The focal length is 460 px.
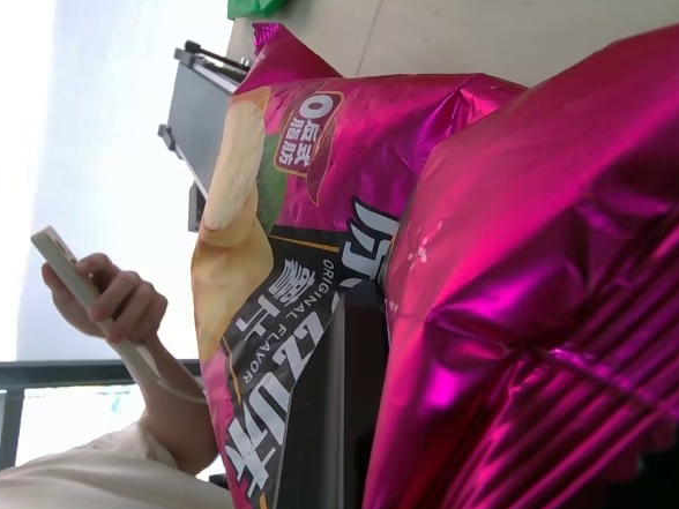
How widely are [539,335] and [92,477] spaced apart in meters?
0.593

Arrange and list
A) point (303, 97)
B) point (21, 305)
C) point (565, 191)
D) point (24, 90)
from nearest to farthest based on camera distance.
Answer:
point (565, 191)
point (303, 97)
point (24, 90)
point (21, 305)

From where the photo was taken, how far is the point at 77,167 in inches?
34.53

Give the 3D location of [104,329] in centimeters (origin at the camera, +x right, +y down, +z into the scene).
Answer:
(-22.1, 7.1, 42.4)

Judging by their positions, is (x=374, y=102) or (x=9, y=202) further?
(x=9, y=202)

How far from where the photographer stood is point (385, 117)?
104 millimetres

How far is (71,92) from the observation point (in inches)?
32.18

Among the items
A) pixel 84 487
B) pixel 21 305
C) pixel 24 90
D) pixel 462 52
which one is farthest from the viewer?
pixel 21 305

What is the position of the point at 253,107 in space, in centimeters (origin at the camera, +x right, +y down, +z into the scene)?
(-2.8, -4.8, 14.7)

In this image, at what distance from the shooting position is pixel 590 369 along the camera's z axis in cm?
6.0

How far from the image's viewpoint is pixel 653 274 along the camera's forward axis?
0.186ft

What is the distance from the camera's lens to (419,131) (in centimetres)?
9.8

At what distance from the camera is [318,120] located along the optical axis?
121mm

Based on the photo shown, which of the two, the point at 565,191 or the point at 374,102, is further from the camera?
the point at 374,102

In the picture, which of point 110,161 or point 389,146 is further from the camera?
point 110,161

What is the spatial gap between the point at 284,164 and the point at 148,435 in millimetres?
577

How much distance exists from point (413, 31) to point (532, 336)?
0.278 m

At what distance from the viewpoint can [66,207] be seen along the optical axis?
2.950 feet

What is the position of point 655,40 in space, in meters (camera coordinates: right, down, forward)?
(0.043, -0.029, 0.060)

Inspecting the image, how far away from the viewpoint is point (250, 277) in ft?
0.469

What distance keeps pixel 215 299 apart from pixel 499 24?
0.653ft

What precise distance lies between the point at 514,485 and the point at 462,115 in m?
0.068
